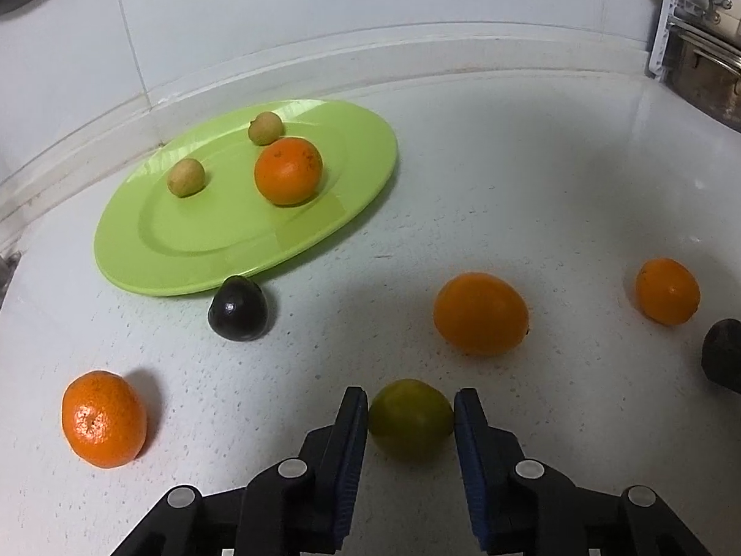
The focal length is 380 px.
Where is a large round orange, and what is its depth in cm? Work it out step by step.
Position in the image: (481, 315)
Edge pixels: (444, 286), (518, 343)
Size in the image = sqrt((518 - 444)^2 + (343 - 286)^2) = 93 px
Actual size ≈ 3.6 cm
Depth = focal length * actual size / size in the image = 380 * 3.6 / 93 = 14.7 cm
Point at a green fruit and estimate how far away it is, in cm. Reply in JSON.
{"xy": [409, 419], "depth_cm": 11.2}
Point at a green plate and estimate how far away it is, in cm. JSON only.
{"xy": [157, 243], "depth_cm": 19.2}
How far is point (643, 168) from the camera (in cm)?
25.1
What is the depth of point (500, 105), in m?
0.312
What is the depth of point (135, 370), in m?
0.147
